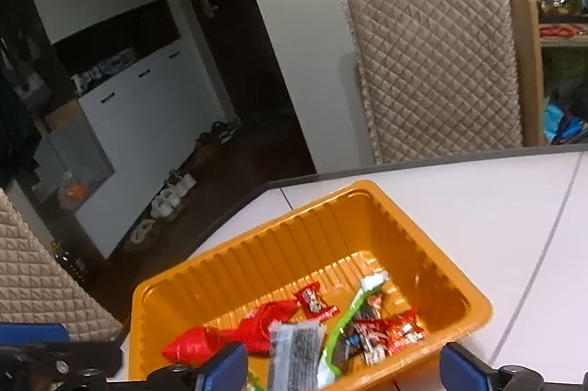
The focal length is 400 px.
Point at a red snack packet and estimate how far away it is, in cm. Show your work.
Position in the image: (316, 308)
Edges: (307, 284), (325, 320)
Size in pixels = √((325 − 307)² + (320 − 284)²) = 40 px
Real size ≈ 3.7 cm
Depth = focal length × real size ÷ size in pixels = 400 × 3.7 ÷ 40 = 37.0 cm
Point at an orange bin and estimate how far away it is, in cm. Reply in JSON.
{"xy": [349, 234], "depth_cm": 41.4}
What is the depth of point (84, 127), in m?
1.77
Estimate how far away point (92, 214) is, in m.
1.87
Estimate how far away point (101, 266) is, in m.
1.97
